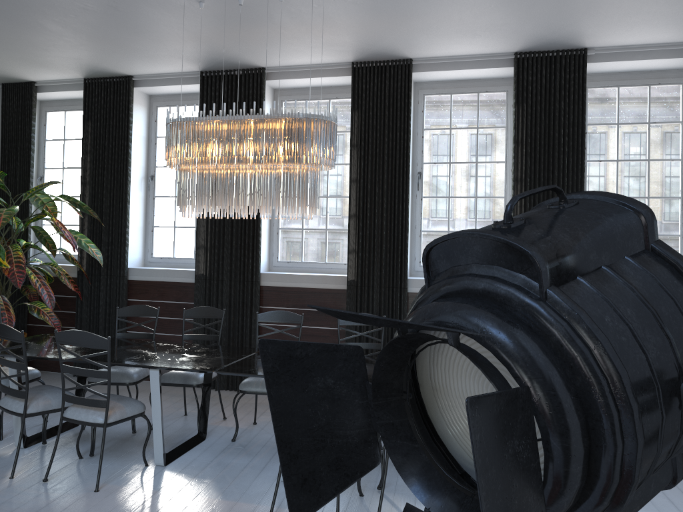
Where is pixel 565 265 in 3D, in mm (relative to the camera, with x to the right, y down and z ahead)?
(220, 32, 581)

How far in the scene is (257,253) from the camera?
6.00 meters

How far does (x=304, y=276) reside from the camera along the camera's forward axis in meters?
5.93

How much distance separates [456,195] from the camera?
19.4 feet

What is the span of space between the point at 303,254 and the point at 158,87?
7.97 ft

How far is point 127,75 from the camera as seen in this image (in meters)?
6.42

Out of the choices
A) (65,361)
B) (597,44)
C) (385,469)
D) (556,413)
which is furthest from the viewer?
(597,44)

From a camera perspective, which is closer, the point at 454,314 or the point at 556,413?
the point at 556,413

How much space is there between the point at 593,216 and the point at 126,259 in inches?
249

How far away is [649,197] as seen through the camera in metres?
5.43

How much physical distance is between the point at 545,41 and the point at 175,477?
4.46 metres

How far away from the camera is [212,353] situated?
14.2ft

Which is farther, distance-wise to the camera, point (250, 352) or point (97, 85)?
point (97, 85)

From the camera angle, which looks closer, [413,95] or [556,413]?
[556,413]

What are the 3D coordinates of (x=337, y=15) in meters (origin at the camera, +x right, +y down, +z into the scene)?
(-0.03, -1.70, 4.62)

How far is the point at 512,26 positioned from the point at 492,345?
4.73 metres

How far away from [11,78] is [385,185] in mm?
4453

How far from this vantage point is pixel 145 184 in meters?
6.80

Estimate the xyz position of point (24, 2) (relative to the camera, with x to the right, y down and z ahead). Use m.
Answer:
(-2.43, -1.76, 4.52)

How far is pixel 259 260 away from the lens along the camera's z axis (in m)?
5.99

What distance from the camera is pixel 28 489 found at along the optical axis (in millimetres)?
3541

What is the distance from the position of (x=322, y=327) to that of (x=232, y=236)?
133 cm

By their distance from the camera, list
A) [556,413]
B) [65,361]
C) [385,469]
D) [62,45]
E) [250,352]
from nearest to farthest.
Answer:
[556,413] → [385,469] → [65,361] → [250,352] → [62,45]
